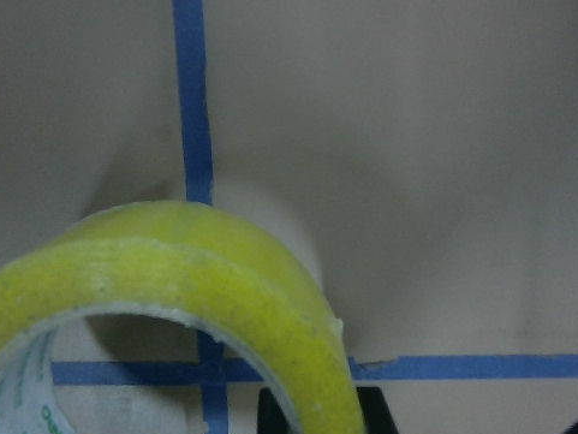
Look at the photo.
Give me the depth of the point at (518, 184).
1) 0.090m 2) 0.192m 3) 0.280m 4) 0.132m
Answer:
2
I want to know how far the point at (34, 129) is from the camera.
1) 0.098m 2) 0.193m 3) 0.383m
Answer:
2
More than 0.1m between the camera and the point at (322, 88)?
1) No 2) Yes
Answer:
2
Between the point at (39, 97) and the point at (255, 148), what's the distance?
1) 0.077m 2) 0.131m 3) 0.026m 4) 0.045m
Answer:
1
distance camera the point at (429, 357)
1) 0.648m 2) 0.366m 3) 0.207m
Answer:
3
Looking at this photo, is the point at (7, 289) farther from the camera than the point at (39, 97)?
1) Yes 2) No
Answer:
2
